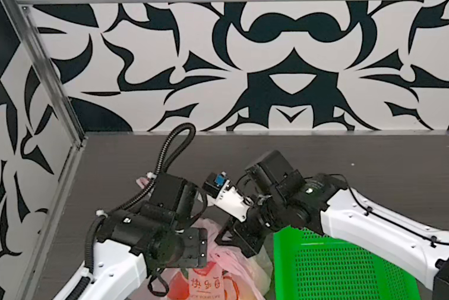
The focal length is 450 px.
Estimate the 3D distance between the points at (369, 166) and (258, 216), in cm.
54.0
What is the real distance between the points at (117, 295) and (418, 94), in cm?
96.1
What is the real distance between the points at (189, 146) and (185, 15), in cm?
44.6
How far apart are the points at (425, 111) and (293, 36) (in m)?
0.438
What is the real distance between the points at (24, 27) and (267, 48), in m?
0.551
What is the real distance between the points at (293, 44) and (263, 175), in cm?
50.0
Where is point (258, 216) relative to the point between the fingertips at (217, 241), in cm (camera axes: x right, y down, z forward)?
7.8, -5.4, -9.2
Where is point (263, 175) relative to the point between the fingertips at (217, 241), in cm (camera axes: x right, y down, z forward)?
8.8, -12.2, -13.6
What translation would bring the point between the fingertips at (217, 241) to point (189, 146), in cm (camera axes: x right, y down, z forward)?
-2.9, -16.8, -12.4
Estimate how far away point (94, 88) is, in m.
1.173
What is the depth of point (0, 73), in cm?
95.2
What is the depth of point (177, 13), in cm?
101.9
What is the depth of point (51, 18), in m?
1.027
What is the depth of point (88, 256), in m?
0.514
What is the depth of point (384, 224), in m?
0.585
